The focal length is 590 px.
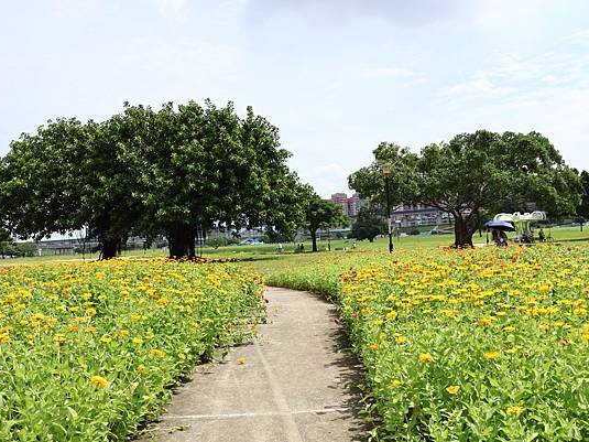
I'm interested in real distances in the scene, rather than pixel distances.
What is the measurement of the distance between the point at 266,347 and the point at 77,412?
15.4ft

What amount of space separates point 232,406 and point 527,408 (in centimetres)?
293

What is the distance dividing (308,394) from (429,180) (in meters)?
29.6

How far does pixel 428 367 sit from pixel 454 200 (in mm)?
32853

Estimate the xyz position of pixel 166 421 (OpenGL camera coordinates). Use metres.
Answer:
(-1.07, -1.68, -4.93)

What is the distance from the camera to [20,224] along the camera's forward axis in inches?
1218

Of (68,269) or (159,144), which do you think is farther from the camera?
(159,144)

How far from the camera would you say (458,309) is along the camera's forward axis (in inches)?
215

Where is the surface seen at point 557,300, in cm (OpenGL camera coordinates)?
(252, -76, -569)

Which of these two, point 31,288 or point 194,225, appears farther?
point 194,225

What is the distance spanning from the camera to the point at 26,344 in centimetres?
438

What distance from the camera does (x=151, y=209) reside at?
85.7 ft

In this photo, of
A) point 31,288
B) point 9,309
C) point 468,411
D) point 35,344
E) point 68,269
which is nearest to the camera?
point 468,411

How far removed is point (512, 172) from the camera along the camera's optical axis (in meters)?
33.3

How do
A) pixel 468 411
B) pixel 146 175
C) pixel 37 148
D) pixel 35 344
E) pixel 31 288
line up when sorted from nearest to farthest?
pixel 468 411, pixel 35 344, pixel 31 288, pixel 146 175, pixel 37 148

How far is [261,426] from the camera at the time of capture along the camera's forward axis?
4700mm

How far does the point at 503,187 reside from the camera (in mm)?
32342

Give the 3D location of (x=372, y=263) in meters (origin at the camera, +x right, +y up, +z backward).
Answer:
(1.78, -0.98, -13.48)

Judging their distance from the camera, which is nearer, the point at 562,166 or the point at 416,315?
the point at 416,315

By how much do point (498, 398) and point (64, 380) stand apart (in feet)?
8.23

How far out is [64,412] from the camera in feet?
10.6

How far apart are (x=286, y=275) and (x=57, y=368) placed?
14.0 m

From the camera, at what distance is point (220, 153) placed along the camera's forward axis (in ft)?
90.6
